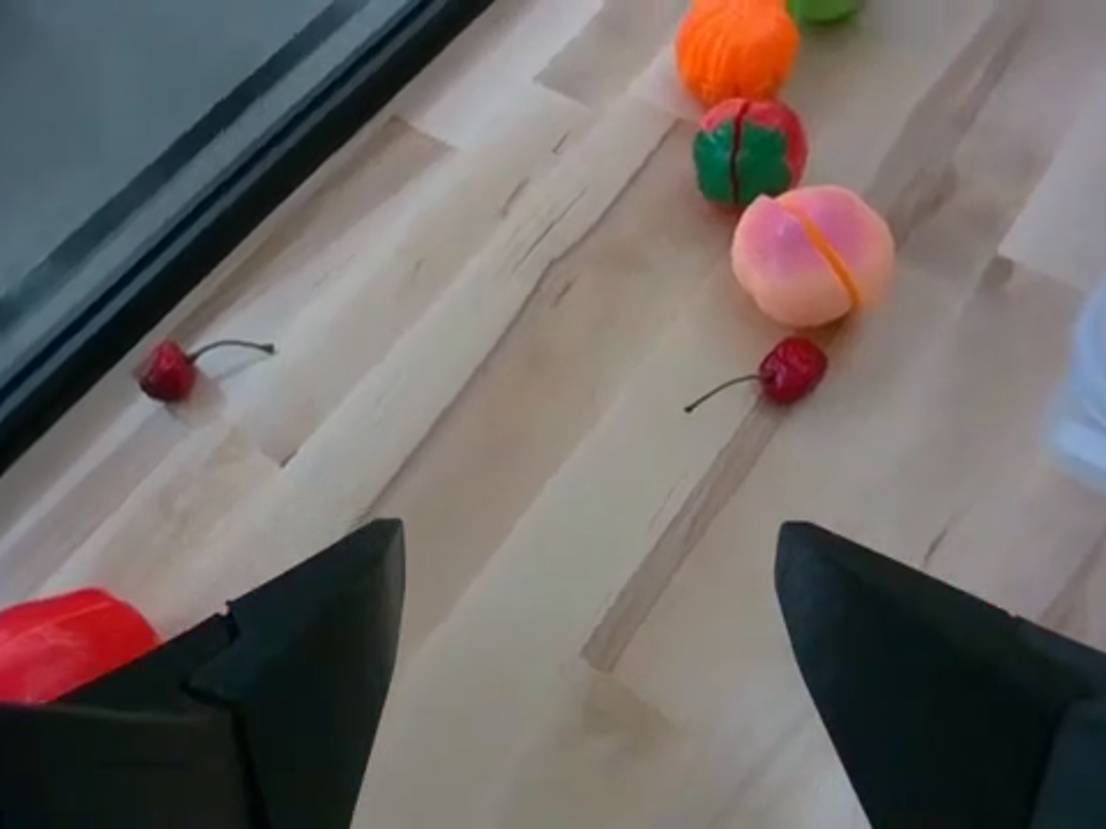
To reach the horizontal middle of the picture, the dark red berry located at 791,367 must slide left.
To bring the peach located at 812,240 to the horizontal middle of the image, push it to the left.
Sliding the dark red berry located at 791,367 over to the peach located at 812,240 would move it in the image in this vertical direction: up.
